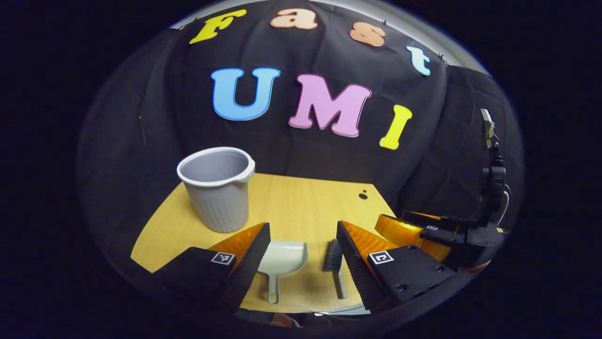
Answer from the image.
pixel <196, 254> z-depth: 2.7 inches
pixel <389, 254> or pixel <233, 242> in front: pixel <389, 254>
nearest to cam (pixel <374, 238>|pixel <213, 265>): pixel <213, 265>
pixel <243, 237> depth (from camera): 4.7 inches
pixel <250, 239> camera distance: 4.6 inches
